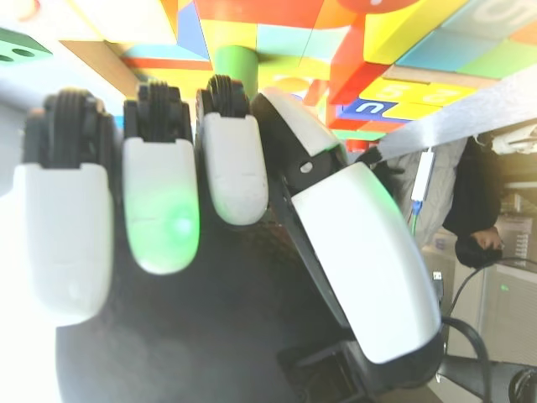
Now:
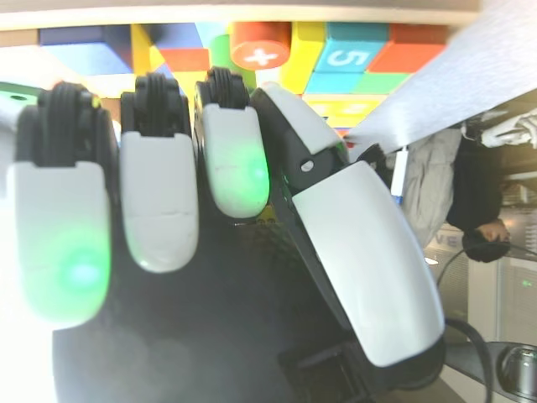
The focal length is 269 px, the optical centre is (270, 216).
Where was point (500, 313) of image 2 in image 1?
[482, 317]
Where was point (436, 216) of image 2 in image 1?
[434, 219]
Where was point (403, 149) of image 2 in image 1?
[428, 149]
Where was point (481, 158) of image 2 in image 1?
[483, 163]
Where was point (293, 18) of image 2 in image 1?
out of view
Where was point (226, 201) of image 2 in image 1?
moved
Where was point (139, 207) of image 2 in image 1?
moved
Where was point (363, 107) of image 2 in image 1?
[449, 94]
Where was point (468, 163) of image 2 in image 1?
[471, 168]
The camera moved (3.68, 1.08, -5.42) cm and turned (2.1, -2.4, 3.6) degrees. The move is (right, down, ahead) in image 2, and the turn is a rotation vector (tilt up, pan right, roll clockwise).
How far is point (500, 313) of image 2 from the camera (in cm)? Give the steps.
Same point in image 1: (482, 317)
Lens distortion: too large to triangulate
Estimated depth: about 225.0 cm
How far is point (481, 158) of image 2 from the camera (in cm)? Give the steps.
Same point in image 1: (483, 163)
Lens distortion: too large to triangulate
Estimated depth: about 129.6 cm
